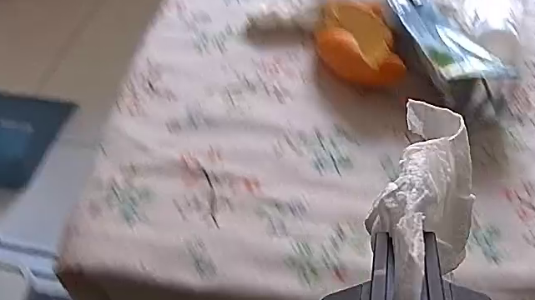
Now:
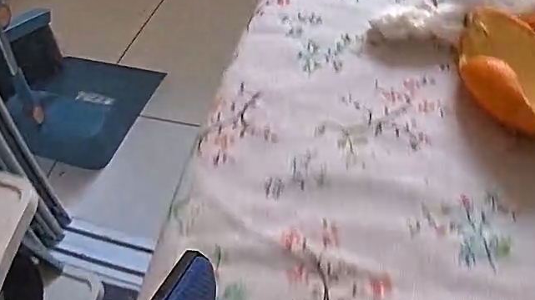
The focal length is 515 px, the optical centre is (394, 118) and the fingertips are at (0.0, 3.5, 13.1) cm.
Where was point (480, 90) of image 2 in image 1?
[329, 56]
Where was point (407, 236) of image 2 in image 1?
[273, 155]
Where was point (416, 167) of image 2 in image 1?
[281, 112]
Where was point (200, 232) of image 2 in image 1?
[119, 156]
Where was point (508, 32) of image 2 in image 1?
[355, 17]
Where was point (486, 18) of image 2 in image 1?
[338, 9]
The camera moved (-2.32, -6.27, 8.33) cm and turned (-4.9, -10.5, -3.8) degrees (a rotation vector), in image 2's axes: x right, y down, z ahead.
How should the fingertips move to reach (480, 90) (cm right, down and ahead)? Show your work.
Match in image 1: (329, 56)
Lens distortion: small
Corrected for the turn = (329, 56) rotated by (4.9, 10.5, 3.8) degrees = (429, 10)
Disparity in y = 10 - 90 = -80 px
Pixels from centre = 10 - 118 = -108 px
Depth = (focal length * move down - pixels from centre * move ahead) / disparity = (515 * (-6.27) - (-108) * 8.33) / (-80) = (-3229.05 - (-899.64)) / (-80) = -2329.41 / (-80) = 29.1 cm
Right of the camera = (x - centre x) * depth / focal length = (480 - 394) * 29.1 / 515 = 4.9 cm
Down from the camera = (y - centre y) * depth / focal length = (90 - 118) * 29.1 / 515 = -1.6 cm
Offset = (right, down, depth) - fingertips = (4.9, -1.6, 29.1) - (0.0, 3.5, 13.1) = (4.9, -5.1, 16.0) cm
Between the fingers? no
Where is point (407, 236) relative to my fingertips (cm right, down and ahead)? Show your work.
Match in image 1: (273, 155)
Lens distortion: small
Corrected for the turn = (273, 155) rotated by (4.9, 10.5, 3.8) degrees = (369, 106)
Disparity in y = 106 - 236 = -130 px
Pixels from centre = 106 - 118 = -12 px
Depth = (focal length * move down - pixels from centre * move ahead) / disparity = (515 * (-6.27) - (-12) * 8.33) / (-130) = (-3229.05 - (-99.96)) / (-130) = -3129.09 / (-130) = 24.1 cm
Right of the camera = (x - centre x) * depth / focal length = (407 - 394) * 24.1 / 515 = 0.6 cm
Down from the camera = (y - centre y) * depth / focal length = (236 - 118) * 24.1 / 515 = 5.5 cm
Offset = (right, down, depth) - fingertips = (0.6, 5.5, 24.1) - (0.0, 3.5, 13.1) = (0.6, 2.0, 11.0) cm
Between the fingers? no
